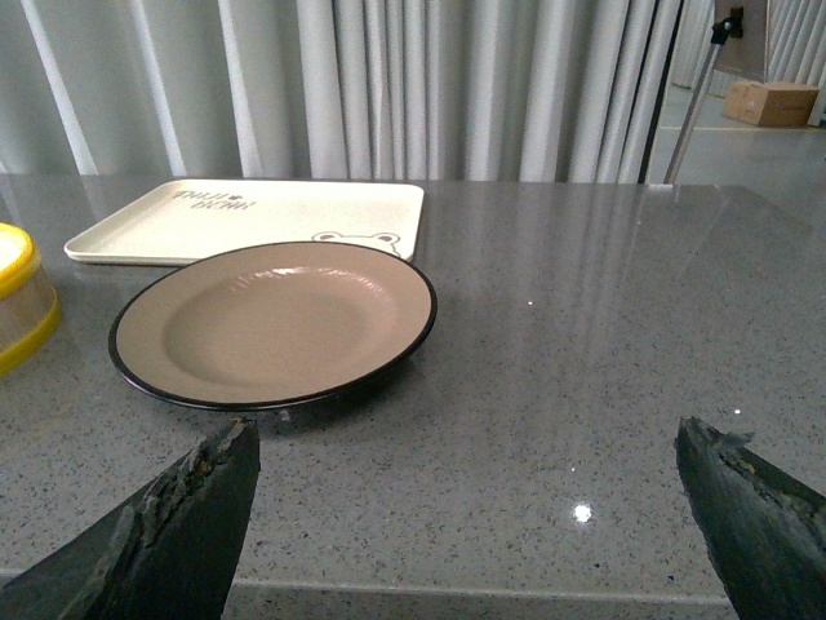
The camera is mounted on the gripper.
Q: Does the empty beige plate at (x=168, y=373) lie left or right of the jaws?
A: left
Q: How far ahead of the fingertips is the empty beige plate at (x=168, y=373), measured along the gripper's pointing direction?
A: ~17.8 cm
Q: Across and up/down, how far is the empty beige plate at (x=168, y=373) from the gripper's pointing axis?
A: left 15.9 cm, then down 11.8 cm
